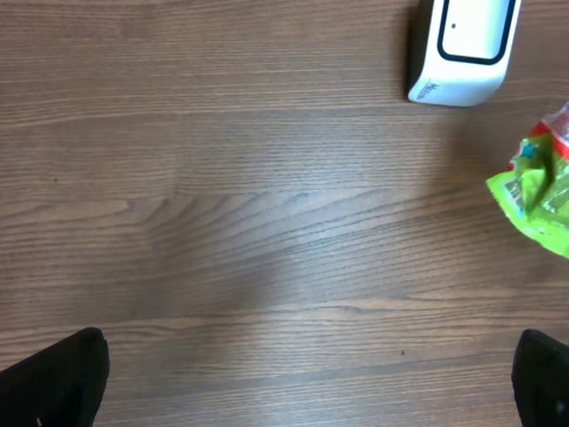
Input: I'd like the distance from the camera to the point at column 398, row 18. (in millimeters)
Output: 440 mm.
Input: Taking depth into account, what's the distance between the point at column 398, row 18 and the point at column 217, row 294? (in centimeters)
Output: 37.4 cm.
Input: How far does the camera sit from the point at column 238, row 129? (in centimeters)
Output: 42.0 cm.
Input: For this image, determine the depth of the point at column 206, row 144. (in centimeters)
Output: 41.6 cm.
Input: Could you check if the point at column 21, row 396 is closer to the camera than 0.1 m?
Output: Yep.
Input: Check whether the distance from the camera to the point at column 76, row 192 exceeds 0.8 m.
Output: Nope.
